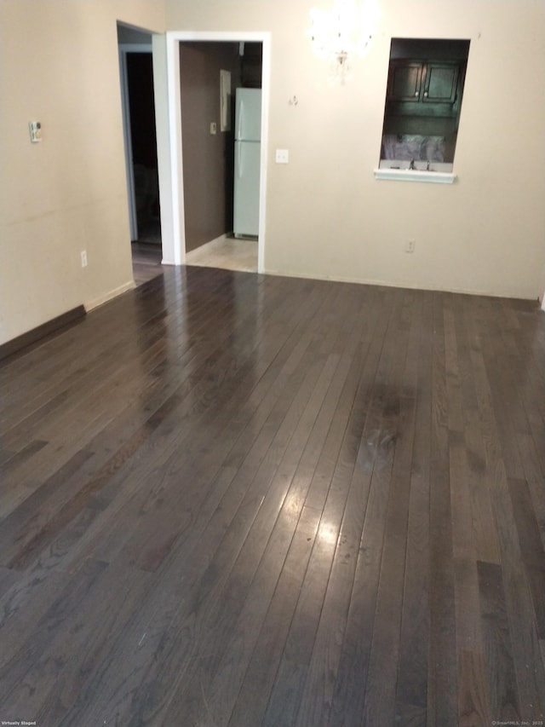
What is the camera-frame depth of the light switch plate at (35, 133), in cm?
334.8
